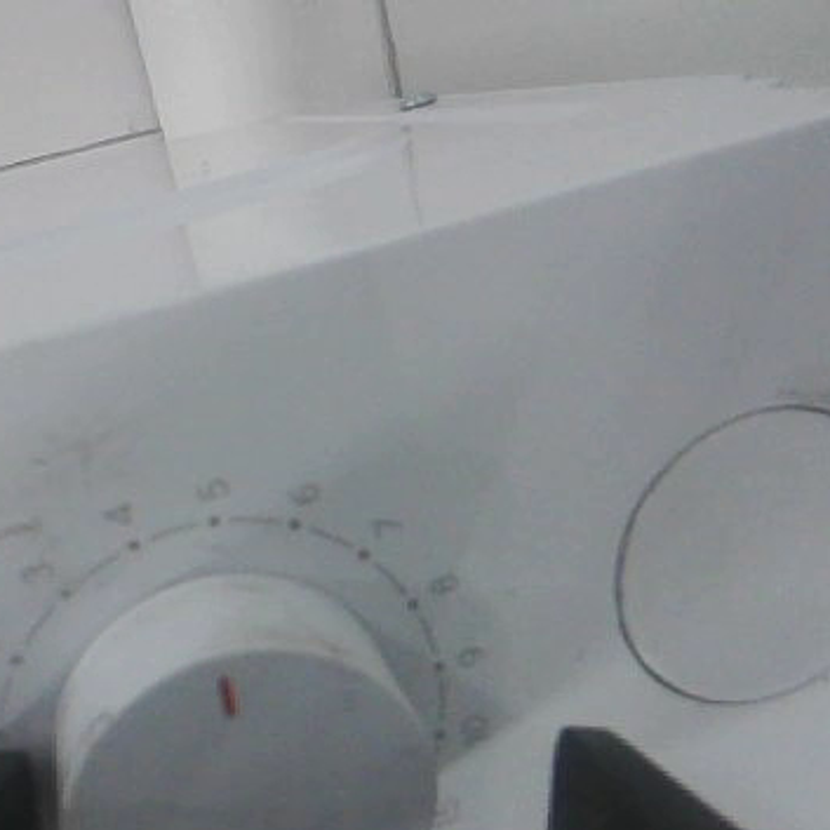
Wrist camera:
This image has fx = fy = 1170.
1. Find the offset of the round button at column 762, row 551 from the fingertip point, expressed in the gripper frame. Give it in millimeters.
Right: 54 mm; up: 23 mm; forward: 18 mm.
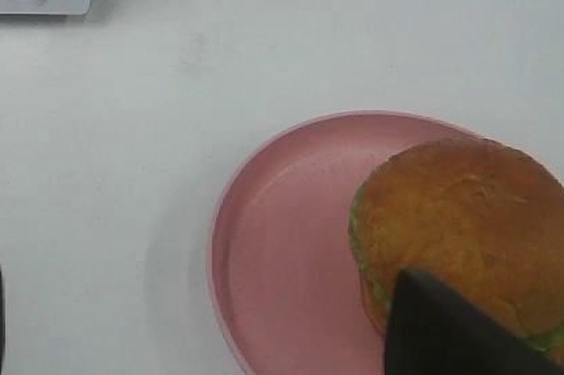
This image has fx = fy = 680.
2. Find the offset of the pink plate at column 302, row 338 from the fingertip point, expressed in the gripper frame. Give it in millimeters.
Right: 56 mm; down: 150 mm; forward: 189 mm.
